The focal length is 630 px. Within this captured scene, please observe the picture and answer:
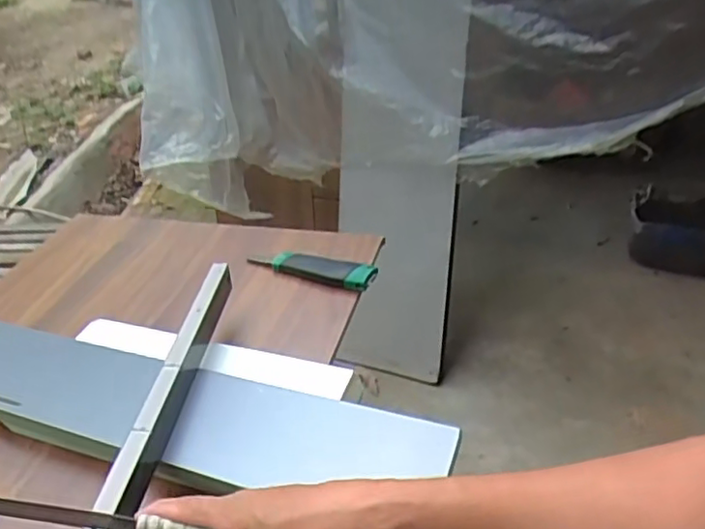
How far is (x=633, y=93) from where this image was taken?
1119mm

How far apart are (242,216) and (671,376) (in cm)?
105.8

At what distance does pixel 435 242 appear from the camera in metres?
1.334

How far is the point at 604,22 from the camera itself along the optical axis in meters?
1.121

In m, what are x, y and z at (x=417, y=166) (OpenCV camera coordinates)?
(0.135, -0.205, 1.337)

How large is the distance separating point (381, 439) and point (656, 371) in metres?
1.141

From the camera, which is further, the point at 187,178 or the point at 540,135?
the point at 187,178

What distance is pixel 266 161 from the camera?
1555mm

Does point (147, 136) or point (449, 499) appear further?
point (147, 136)

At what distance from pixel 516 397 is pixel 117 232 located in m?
0.923

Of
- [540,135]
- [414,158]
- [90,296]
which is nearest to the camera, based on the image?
[90,296]

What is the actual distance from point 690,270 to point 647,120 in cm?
74.6

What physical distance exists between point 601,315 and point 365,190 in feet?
2.333

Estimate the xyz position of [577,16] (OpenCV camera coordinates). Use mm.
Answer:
(398, -440, 1149)

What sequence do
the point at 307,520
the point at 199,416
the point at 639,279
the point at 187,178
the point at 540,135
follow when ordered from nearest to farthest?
the point at 307,520 < the point at 199,416 < the point at 540,135 < the point at 187,178 < the point at 639,279

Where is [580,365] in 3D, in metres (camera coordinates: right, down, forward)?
(0.515, 0.228, 1.461)

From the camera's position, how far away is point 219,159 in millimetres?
1500

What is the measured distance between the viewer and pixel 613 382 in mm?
1406

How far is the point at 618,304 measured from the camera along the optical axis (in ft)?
5.472

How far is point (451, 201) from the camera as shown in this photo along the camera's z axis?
133.0 cm

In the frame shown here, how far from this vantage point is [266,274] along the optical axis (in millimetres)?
750

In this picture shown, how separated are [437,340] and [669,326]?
59.2 centimetres

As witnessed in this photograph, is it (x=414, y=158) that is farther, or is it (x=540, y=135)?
(x=414, y=158)
